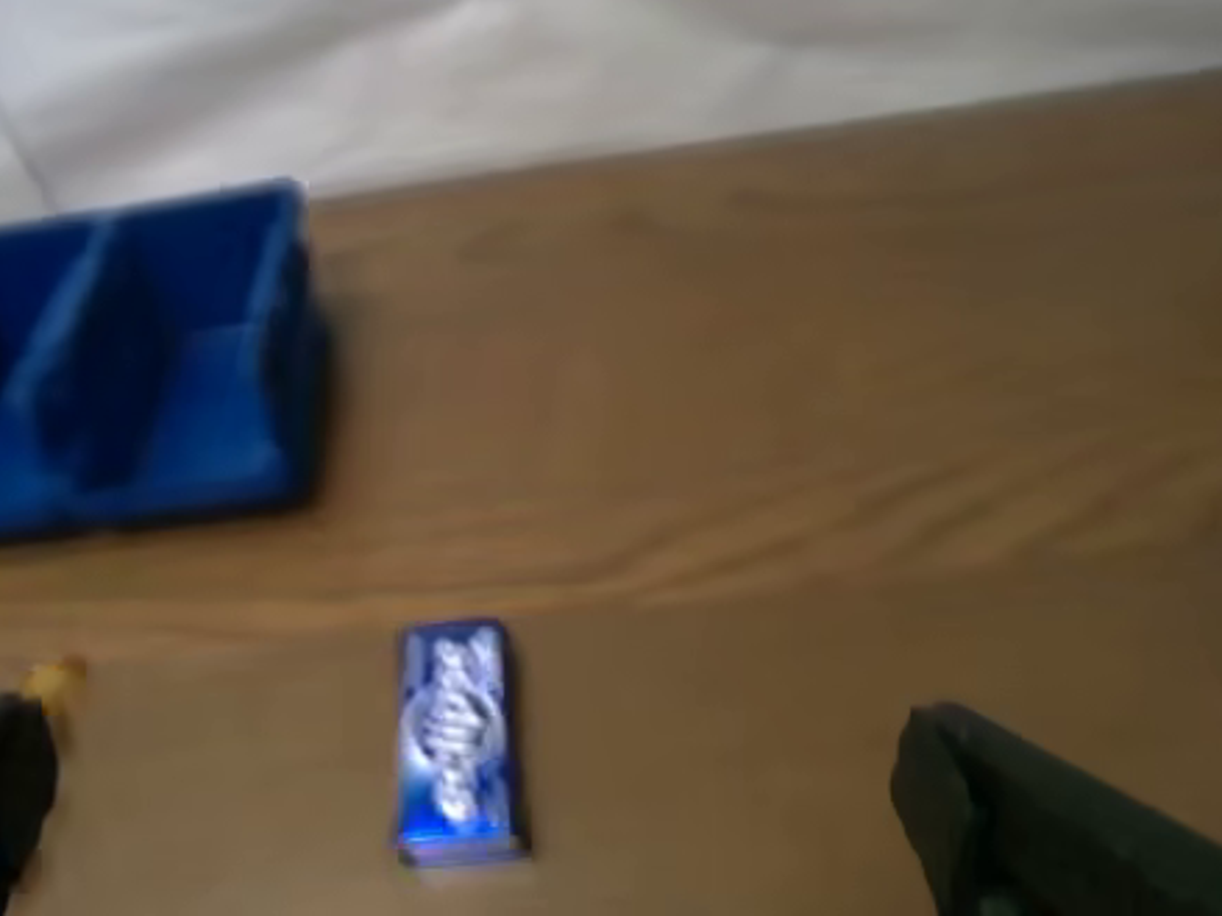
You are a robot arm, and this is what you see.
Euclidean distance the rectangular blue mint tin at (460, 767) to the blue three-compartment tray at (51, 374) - 232 mm
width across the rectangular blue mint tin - 36 mm
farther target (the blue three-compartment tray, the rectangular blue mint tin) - The blue three-compartment tray
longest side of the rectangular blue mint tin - 77 mm
